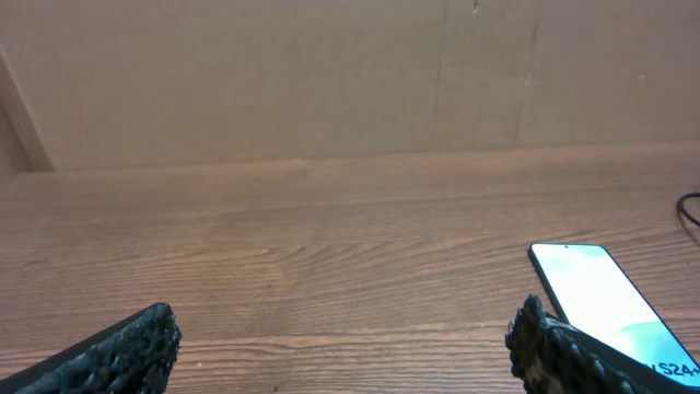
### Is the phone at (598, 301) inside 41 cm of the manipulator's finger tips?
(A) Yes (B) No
A

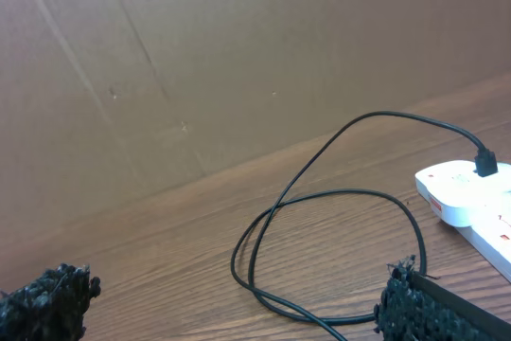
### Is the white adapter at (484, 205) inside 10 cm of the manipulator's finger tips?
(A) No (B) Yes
A

